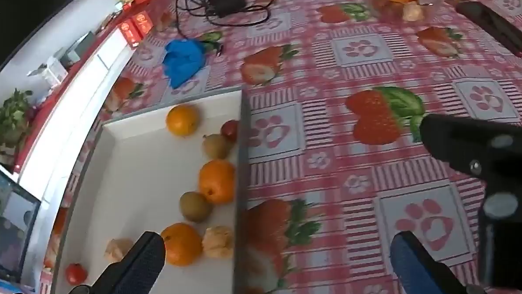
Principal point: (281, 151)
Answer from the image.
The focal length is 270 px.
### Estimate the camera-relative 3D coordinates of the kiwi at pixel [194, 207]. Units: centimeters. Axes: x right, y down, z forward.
(-7.0, 4.3, 22.0)

